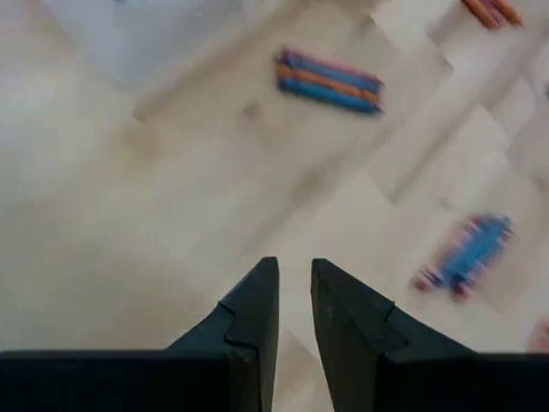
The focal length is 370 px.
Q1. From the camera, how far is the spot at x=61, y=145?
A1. About 8.4 in

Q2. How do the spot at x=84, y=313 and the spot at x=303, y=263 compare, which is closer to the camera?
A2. The spot at x=84, y=313

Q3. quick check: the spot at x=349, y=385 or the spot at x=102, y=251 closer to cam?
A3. The spot at x=349, y=385

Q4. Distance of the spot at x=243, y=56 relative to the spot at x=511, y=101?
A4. About 11.1 in

